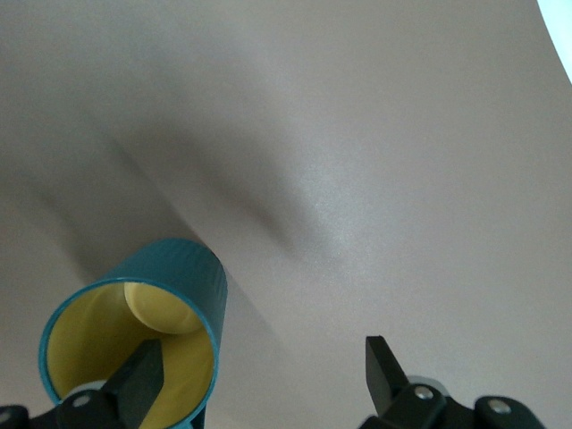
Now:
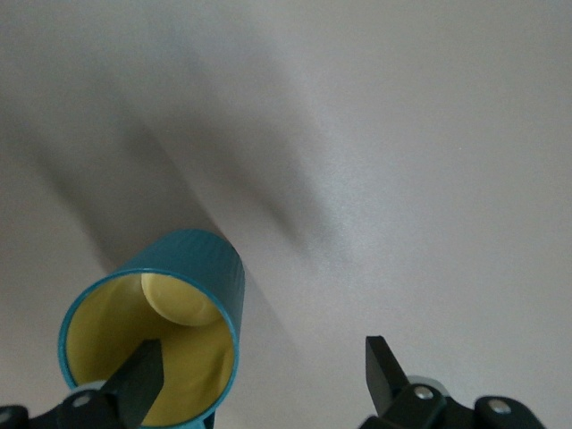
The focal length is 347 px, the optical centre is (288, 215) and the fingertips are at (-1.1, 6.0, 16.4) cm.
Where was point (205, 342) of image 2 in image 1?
[190, 348]
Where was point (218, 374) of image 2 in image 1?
[201, 379]
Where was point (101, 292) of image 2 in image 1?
[82, 302]
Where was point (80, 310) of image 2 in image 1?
[61, 320]
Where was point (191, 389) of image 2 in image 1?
[174, 396]
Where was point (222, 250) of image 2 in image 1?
[203, 258]
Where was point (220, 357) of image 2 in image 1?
[203, 362]
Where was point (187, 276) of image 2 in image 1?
[168, 285]
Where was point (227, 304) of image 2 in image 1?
[208, 311]
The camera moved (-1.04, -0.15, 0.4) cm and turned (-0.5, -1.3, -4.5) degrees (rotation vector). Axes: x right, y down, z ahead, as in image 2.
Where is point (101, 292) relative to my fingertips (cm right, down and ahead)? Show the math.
Match in image 1: (82, 302)
Lens distortion: small, but the point shifts too little to triangulate reliably
Estimated depth ≈ 18.5 cm
Right of the camera = (x − centre x) × depth / focal length = (101 − 288) × 18.5 / 347 = -10.0 cm
Down from the camera = (y − centre y) × depth / focal length = (292 − 215) × 18.5 / 347 = 4.1 cm
From the fingertips = (right, down, depth) − fingertips = (-10.0, 4.1, 18.5) − (-1.1, 6.0, 16.4) = (-8.9, -1.9, 2.1) cm
Would the fingertips close on that exact spot? no
